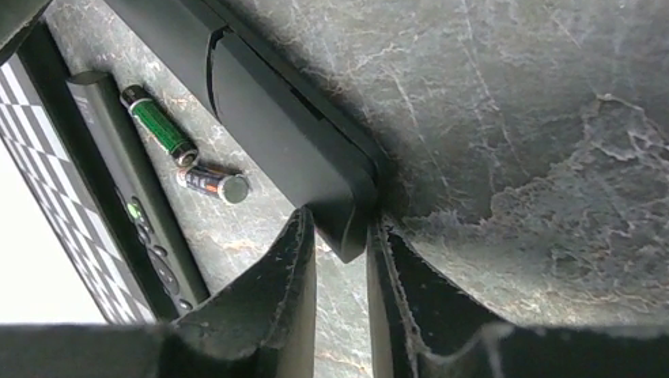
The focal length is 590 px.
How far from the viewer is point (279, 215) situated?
20.2 cm

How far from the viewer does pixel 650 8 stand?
74 mm

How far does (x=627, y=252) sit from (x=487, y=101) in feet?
0.11

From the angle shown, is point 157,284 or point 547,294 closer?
point 547,294

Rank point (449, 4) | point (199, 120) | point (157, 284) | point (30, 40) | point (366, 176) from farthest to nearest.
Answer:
point (157, 284) → point (30, 40) → point (199, 120) → point (366, 176) → point (449, 4)

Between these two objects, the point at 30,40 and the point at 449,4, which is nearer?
the point at 449,4

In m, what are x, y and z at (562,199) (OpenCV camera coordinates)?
(0.040, 0.002, 0.103)

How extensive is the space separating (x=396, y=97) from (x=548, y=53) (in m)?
0.04

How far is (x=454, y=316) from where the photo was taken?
0.269 ft

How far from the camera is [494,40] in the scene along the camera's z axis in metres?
0.10

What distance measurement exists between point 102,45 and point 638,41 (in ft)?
0.78

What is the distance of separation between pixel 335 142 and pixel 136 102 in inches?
5.05

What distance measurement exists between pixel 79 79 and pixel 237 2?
158 millimetres

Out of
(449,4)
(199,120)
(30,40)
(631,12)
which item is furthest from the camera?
(30,40)

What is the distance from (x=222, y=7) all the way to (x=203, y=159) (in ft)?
0.29

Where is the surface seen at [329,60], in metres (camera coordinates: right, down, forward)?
(-0.001, -0.030, 0.135)

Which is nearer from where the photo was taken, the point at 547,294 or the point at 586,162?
the point at 586,162

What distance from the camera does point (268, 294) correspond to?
92 mm

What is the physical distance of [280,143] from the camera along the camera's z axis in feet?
0.50

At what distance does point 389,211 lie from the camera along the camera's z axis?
0.484ft

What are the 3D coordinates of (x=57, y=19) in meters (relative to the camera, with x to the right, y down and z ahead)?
(-0.140, -0.086, 0.296)

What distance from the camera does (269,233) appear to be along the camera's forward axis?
8.52 inches

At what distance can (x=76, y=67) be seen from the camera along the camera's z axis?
313 millimetres
